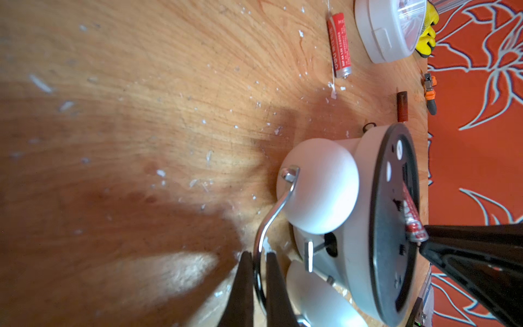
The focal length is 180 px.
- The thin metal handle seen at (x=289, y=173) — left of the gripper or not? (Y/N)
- N
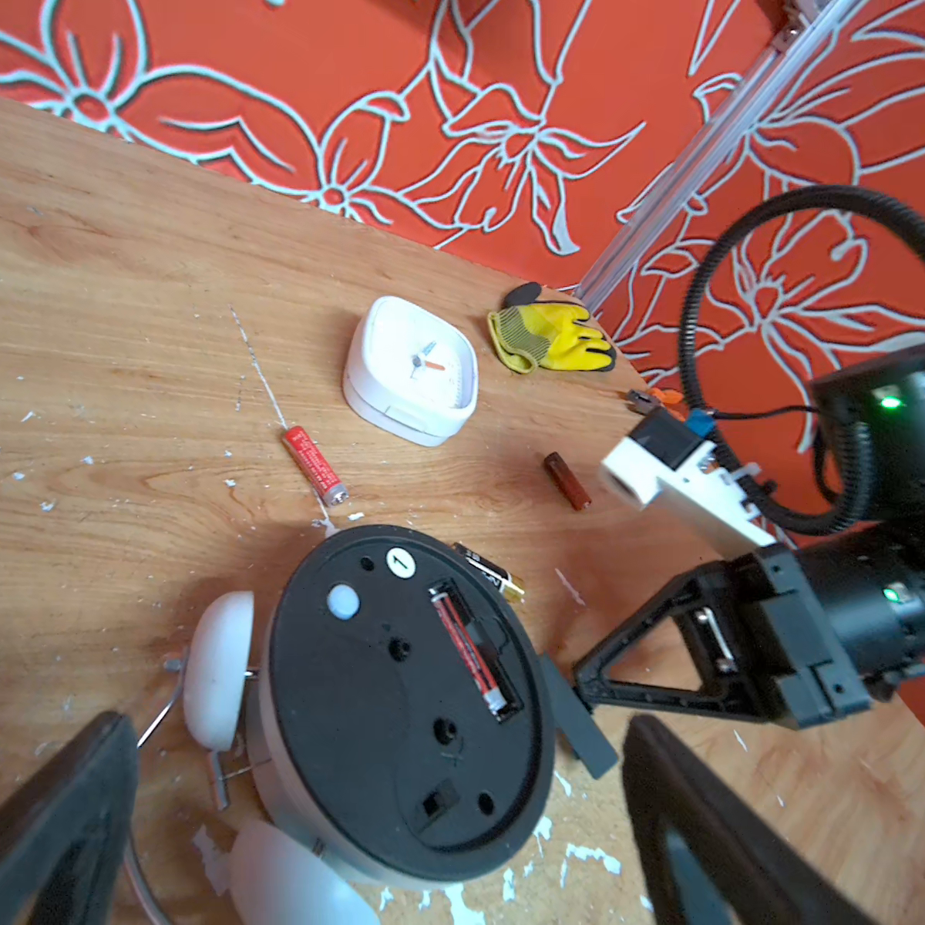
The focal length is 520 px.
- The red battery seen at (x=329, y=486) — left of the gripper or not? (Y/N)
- Y
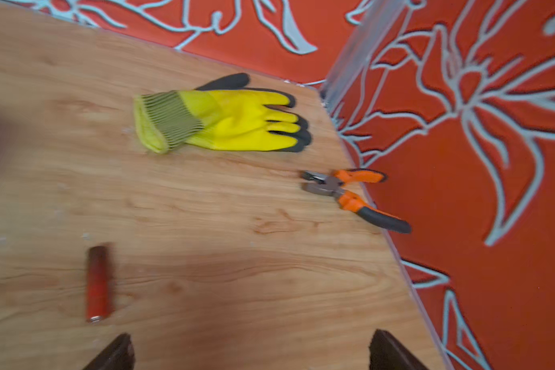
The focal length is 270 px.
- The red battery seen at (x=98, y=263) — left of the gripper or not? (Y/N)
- Y
